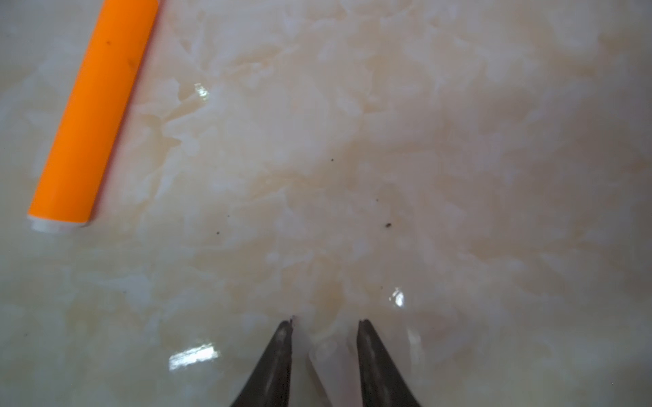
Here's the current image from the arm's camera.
What move do the gripper fingers need, in their own frame, to reach the orange pen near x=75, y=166, in centimeters? Just the number. Use signs: + is right and down and forward.
(-9.3, -6.1, 2.3)
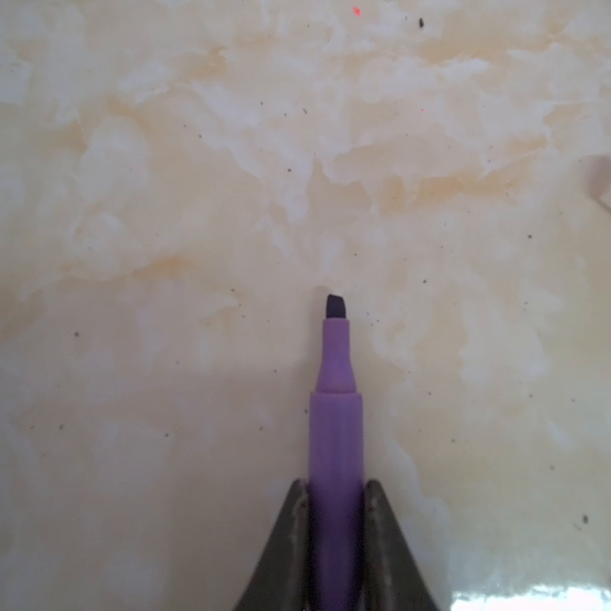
What move do the gripper fingers need, in their own frame, to reach the purple pen, in centimeters? Just the number. Count right and down and forward as positive.
(0.3, -1.9, 0.1)
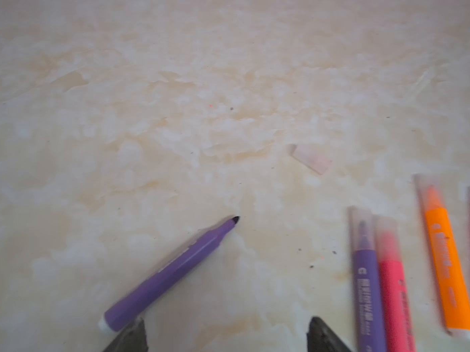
What move do the gripper fingers need, in their own frame, to reach the pink-red pen near x=400, y=340, in centimeters? Just the number. Use signs: + is right and down and forward.
(12.4, 6.5, 3.8)
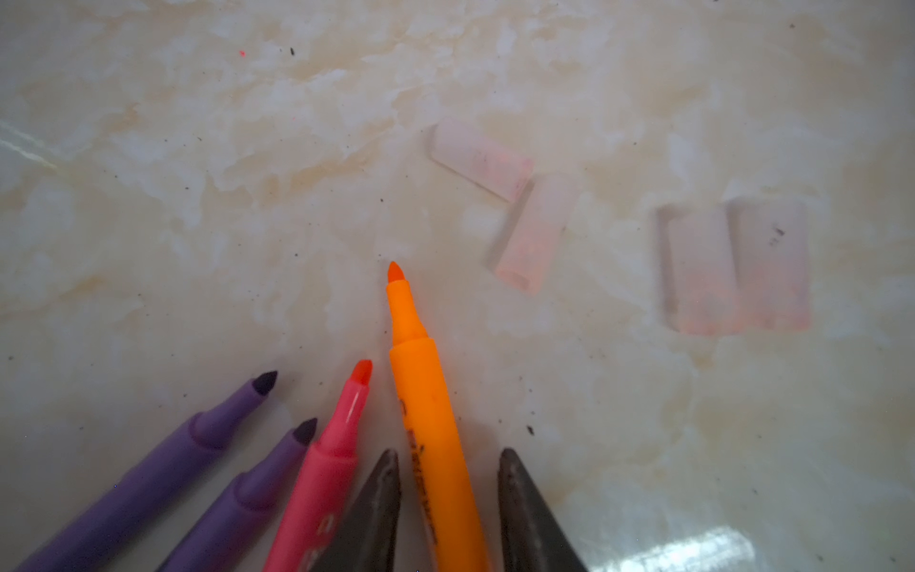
What move do the gripper fingers need, in their own frame, to reach the pink pen near x=329, y=465, in centimeters? Just the number. Count right and down and forward as positive.
(-3.2, -0.5, -0.1)
